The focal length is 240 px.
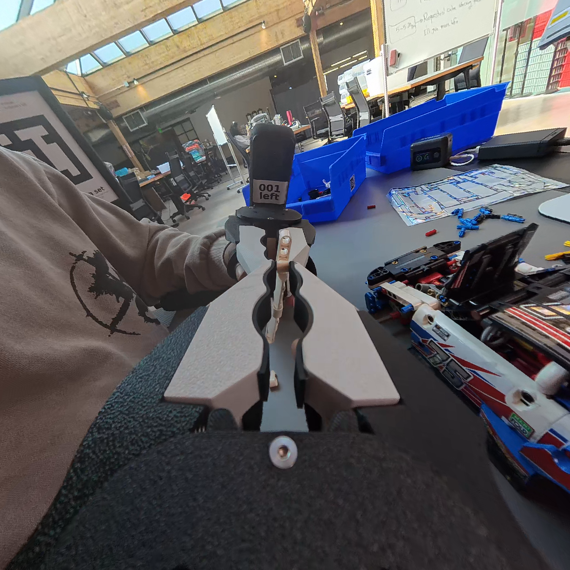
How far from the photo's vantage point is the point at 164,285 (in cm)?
39.0

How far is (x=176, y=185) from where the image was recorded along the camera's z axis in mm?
4340

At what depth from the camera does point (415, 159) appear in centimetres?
54.9

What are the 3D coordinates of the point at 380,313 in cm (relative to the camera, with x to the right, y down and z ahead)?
(10.0, 3.0, 25.0)

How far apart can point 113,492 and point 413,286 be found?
0.24 m

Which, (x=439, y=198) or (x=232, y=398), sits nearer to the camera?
(x=232, y=398)

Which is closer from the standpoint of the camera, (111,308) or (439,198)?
(111,308)

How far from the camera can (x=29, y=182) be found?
0.26 m

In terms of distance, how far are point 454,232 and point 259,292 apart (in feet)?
1.09

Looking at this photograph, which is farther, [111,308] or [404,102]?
[404,102]

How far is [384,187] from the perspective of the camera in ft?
1.78

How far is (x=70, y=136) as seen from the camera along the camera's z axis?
0.60 meters

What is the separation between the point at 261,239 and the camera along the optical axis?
216mm

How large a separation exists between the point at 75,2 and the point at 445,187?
5982 millimetres

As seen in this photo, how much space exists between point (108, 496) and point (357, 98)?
3.93m

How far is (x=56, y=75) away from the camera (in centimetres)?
463.9

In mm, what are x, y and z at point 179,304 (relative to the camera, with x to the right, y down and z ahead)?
(-173, 32, 392)

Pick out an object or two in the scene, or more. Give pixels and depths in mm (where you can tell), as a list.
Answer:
- sticker sheet (462, 191): 408 mm
- beam (279, 290)
